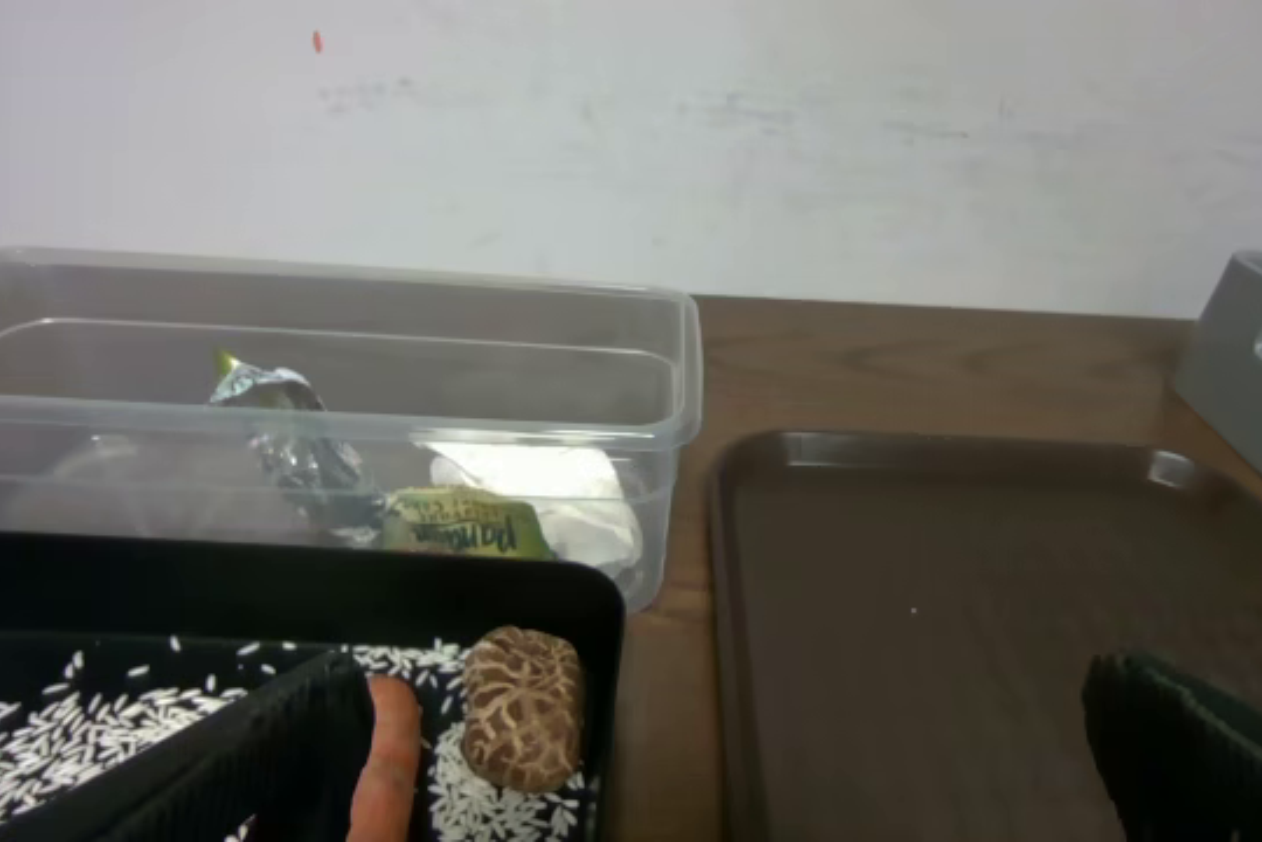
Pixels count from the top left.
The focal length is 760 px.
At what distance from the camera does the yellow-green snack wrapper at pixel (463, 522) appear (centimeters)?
27.7 centimeters

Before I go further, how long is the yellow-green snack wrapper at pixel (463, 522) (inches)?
2.1 inches

